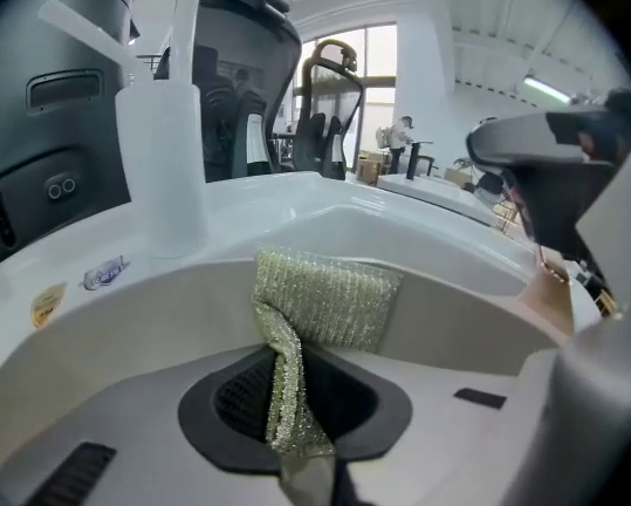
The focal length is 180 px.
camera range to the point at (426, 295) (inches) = 3.8
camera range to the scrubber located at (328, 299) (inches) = 4.2
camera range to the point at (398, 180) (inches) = 24.7
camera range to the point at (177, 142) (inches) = 3.0
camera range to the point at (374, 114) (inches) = 148.1
